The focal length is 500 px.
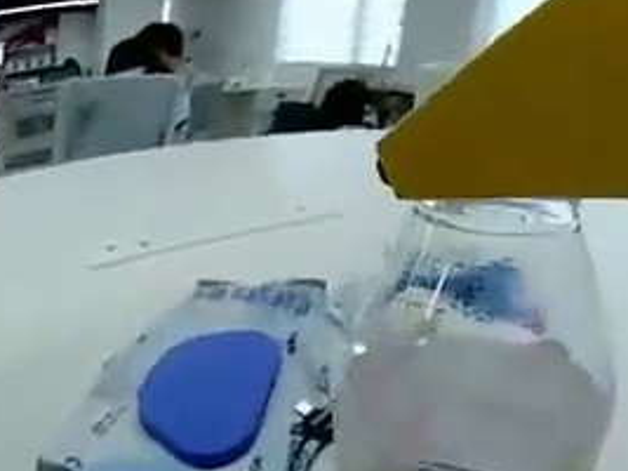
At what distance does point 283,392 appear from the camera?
267 millimetres

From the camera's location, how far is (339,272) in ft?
1.428

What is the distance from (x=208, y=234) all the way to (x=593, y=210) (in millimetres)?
566

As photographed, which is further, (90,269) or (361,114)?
(361,114)

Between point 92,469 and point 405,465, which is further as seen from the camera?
point 92,469

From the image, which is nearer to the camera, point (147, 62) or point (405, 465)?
point (405, 465)

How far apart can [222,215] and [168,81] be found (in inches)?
48.04

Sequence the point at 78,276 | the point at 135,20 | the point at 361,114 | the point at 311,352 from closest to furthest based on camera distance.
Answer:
1. the point at 311,352
2. the point at 78,276
3. the point at 361,114
4. the point at 135,20

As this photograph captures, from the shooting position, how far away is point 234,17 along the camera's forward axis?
517.8 centimetres

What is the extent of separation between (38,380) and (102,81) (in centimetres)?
142.5

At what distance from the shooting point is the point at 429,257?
0.079 meters

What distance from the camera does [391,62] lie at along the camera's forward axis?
335.0cm

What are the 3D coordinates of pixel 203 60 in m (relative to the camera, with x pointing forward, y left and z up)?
(5.746, 1.416, 2.131)

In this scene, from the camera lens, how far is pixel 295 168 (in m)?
0.826

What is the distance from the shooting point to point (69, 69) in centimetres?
512.4

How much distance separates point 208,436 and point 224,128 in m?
2.846

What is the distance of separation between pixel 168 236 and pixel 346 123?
7.814ft

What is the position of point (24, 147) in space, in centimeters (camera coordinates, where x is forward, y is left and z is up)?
(277.2, 187.5, 60.9)

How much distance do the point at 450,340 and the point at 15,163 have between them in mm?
3334

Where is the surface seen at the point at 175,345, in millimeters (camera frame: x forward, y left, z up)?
(298, 88, -65)

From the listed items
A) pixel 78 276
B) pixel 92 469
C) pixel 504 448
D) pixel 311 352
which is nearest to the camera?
pixel 504 448

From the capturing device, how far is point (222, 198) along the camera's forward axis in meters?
0.648

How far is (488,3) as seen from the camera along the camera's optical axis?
260.7 centimetres
